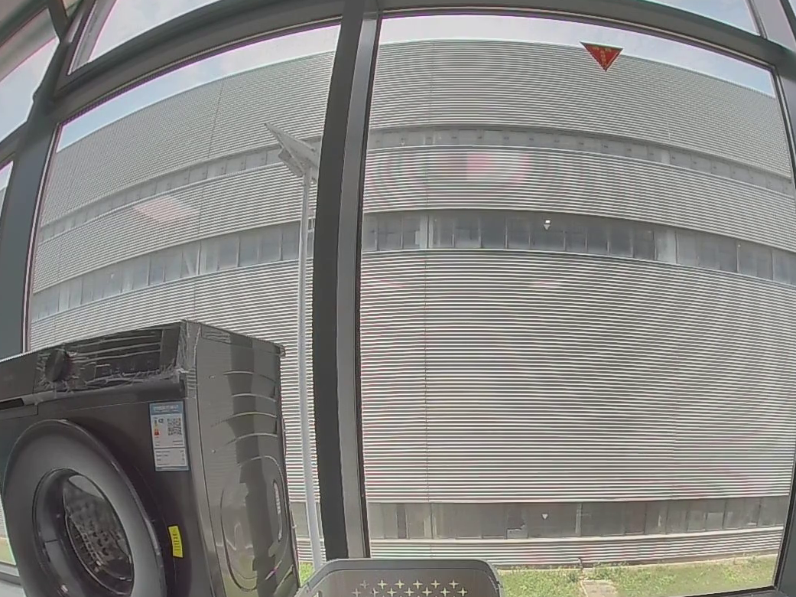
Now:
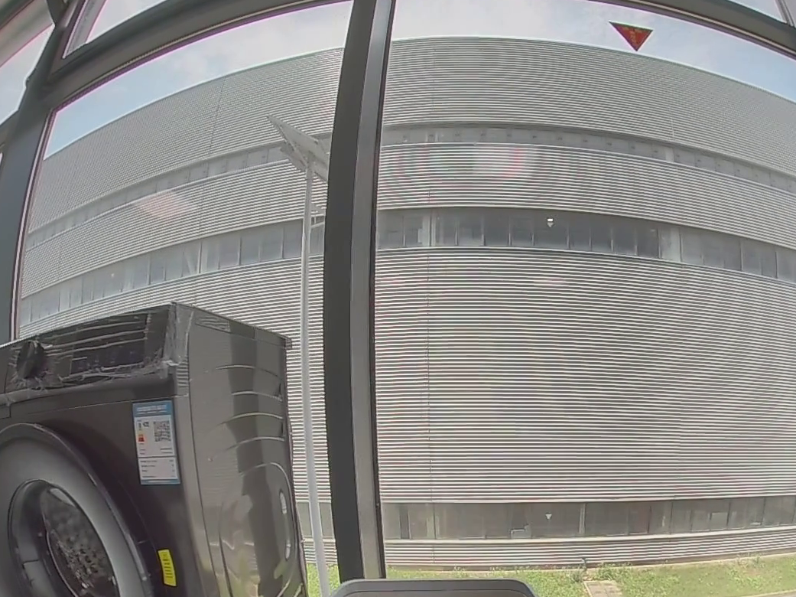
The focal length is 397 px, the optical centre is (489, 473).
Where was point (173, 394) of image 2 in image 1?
[184, 396]
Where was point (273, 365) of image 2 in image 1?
[268, 370]
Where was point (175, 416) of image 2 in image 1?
[185, 414]
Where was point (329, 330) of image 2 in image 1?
[317, 332]
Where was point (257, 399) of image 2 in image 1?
[254, 400]
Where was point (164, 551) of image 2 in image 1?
[173, 527]
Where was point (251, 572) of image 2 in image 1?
[247, 550]
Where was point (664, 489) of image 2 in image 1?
[627, 482]
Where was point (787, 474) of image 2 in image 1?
[749, 469]
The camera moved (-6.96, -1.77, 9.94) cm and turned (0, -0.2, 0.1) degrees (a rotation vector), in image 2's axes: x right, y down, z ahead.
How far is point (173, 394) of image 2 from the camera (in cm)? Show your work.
In image 1: (184, 396)
Lens distortion: too large to triangulate
Depth by eye ~ 42.1 cm
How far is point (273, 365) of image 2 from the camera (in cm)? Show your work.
In image 1: (268, 370)
Lens distortion: too large to triangulate
Depth by eye ~ 71.7 cm
